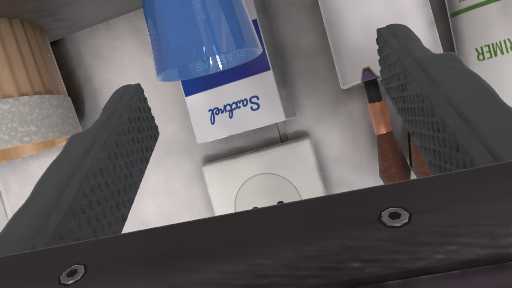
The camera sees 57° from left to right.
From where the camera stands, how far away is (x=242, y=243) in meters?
0.071

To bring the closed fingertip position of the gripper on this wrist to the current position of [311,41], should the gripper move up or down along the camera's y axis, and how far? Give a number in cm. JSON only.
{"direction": "up", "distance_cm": 4.8}

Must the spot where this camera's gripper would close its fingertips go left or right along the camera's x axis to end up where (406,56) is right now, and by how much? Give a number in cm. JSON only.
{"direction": "right", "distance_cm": 4.4}

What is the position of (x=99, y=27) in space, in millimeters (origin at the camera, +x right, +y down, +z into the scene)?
(-121, -90, 364)

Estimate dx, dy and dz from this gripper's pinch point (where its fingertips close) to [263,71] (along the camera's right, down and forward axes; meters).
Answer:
(0.003, -0.022, 0.113)

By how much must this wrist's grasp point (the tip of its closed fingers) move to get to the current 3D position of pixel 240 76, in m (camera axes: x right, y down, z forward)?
(-0.012, -0.020, 0.118)

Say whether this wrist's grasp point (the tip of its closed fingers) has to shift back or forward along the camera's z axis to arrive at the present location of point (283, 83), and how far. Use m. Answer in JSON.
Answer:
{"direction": "forward", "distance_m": 0.129}

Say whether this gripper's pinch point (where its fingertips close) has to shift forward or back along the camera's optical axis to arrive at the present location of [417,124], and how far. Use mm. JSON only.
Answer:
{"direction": "back", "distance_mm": 51}

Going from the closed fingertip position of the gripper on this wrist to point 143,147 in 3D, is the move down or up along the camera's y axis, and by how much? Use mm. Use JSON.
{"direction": "down", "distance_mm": 25}

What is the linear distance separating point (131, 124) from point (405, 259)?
125mm

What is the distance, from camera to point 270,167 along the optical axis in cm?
33.4

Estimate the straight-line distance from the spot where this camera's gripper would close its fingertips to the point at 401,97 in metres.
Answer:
0.057

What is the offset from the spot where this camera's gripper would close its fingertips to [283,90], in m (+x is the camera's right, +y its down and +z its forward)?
(0.016, -0.012, 0.124)

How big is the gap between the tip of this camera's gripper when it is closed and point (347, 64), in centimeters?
10.3

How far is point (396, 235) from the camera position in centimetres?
6.5

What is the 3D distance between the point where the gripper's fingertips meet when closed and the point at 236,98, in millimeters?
122

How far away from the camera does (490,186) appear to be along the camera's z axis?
0.226ft

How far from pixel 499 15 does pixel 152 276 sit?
258 millimetres

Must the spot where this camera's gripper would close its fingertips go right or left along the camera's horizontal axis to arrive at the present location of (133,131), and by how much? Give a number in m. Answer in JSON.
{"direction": "left", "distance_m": 0.046}
